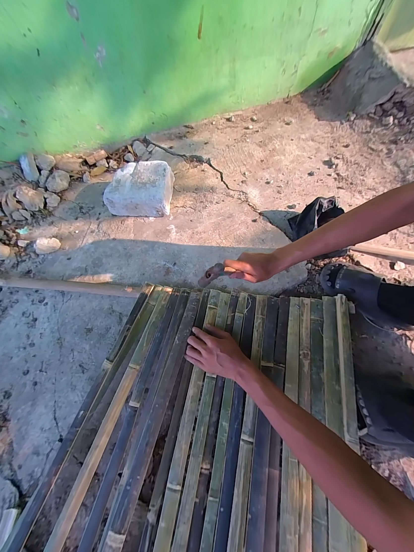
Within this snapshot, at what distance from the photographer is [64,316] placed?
0.62 m

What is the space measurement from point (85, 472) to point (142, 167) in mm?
871

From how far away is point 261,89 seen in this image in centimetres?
85.6

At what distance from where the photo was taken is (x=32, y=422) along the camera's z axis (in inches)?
19.81

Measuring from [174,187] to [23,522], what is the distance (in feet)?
3.18

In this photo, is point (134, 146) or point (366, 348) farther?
point (134, 146)

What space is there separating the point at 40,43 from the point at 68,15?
12.3 centimetres

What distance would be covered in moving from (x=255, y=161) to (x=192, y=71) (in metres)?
0.43

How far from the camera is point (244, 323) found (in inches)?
19.89

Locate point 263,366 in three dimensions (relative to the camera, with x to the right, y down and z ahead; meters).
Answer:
(0.137, 0.222, 0.461)

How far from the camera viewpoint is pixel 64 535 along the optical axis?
0.37m

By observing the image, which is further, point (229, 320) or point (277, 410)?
point (229, 320)

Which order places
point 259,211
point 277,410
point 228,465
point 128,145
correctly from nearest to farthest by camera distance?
point 277,410, point 228,465, point 259,211, point 128,145

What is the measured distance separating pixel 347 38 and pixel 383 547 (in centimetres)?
146.8

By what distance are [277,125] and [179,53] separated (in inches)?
18.68

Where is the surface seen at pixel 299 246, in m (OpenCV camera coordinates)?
(0.217, -0.069, 0.443)

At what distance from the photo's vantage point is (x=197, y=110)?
876 mm

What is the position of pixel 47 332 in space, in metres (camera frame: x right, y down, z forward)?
(-0.511, 0.182, 0.603)

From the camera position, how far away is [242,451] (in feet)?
1.29

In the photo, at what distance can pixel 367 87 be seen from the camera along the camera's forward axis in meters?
0.81

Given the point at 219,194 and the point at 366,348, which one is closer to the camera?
the point at 366,348

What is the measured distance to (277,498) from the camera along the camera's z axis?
37.6cm

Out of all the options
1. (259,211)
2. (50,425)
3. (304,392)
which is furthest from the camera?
(259,211)
